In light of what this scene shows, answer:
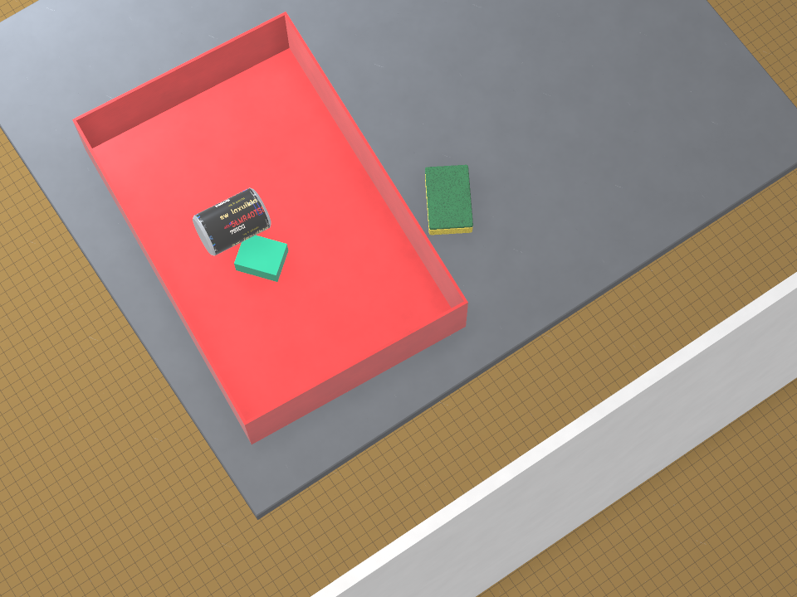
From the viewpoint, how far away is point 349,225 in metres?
2.802

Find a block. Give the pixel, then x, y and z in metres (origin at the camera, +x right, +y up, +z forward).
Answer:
(261, 257), at (-0.225, 0.068, 2.749)

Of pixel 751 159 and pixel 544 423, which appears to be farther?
pixel 544 423

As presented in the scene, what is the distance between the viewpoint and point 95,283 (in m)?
3.535

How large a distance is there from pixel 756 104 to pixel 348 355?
833 millimetres

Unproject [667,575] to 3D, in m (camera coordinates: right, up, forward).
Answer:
(0.535, -0.551, 3.321)

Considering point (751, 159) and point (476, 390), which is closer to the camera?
point (751, 159)

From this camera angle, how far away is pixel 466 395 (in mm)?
3448

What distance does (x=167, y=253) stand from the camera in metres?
2.787

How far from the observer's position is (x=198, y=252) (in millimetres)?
2787

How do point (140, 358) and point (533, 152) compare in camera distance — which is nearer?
point (533, 152)

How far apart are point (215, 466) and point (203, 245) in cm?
74.8

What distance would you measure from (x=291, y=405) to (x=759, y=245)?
4.455 feet

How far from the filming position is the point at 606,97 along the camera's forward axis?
2882 mm

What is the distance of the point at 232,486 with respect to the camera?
133.34 inches

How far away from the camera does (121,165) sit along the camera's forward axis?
9.322 feet

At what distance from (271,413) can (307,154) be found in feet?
1.637

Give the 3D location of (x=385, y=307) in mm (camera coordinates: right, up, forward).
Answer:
(-21, -14, 2753)
